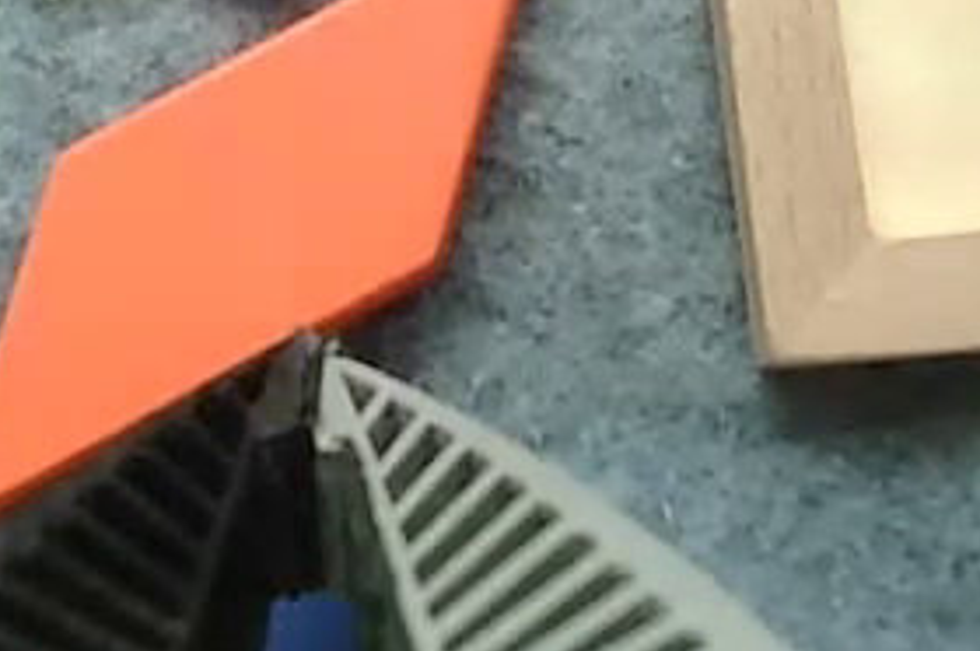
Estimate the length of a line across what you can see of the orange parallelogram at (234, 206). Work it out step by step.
Real size ≈ 2.5 cm
Opposite edges: (172, 92), (303, 332)
Size in pixels = √((303 - 172)² + (332 - 92)²) = 273 px
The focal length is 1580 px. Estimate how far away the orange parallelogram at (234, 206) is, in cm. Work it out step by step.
Distance = focal length × real size / size in pixels = 1580 × 2.5 / 273 = 14.5 cm
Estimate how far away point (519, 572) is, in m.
0.097
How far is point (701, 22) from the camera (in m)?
0.147
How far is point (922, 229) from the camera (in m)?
0.136
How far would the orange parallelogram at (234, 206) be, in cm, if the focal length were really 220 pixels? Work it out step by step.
Distance = focal length × real size / size in pixels = 220 × 2.5 / 273 = 2.0 cm
